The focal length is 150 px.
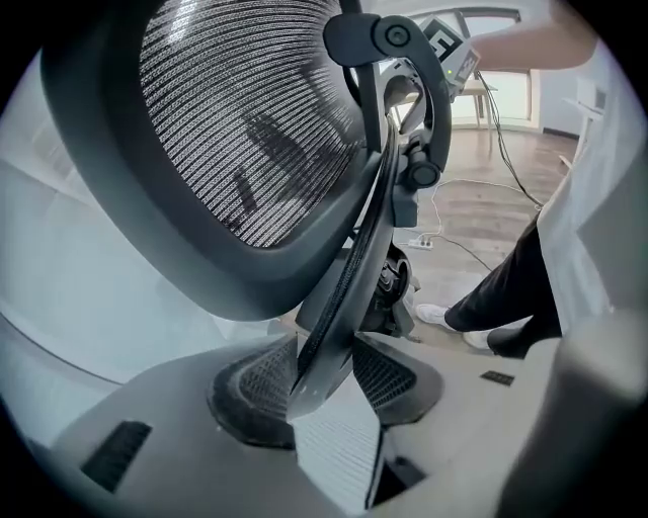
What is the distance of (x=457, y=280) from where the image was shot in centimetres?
82.7

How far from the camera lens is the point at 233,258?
0.317 feet

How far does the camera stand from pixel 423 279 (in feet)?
3.15

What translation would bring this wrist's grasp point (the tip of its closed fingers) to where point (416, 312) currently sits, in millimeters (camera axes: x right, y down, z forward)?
(582, 299, 758)

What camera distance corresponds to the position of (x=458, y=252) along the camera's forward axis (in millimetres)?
902

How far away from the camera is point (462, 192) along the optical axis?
1077mm

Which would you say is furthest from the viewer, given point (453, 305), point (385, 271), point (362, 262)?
point (453, 305)

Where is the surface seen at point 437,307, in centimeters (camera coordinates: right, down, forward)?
(70.5, 31.0, 80.3)

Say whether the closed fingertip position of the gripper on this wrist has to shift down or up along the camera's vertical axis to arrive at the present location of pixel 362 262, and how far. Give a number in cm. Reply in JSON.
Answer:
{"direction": "up", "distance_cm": 5.0}

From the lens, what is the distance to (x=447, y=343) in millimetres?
695

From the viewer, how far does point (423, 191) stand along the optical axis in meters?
1.34

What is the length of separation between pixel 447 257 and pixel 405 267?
89.0 cm

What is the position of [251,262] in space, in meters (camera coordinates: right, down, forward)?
(-0.051, 0.004, 0.101)

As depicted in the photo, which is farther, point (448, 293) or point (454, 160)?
point (454, 160)

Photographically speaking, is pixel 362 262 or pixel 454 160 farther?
pixel 454 160

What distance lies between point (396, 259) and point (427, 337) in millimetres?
778

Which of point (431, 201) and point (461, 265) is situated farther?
point (431, 201)

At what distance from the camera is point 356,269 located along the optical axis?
0.11 metres

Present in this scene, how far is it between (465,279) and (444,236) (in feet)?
1.25

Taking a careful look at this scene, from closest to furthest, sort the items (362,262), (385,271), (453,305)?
(362,262) → (385,271) → (453,305)

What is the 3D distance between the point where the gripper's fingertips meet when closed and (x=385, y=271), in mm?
282

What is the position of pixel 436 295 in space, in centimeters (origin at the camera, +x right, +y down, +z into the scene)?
(73.6, 25.3, 85.9)

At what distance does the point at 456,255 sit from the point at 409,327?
787 mm

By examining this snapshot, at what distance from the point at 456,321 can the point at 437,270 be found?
14.78 inches

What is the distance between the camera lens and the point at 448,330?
0.73 m
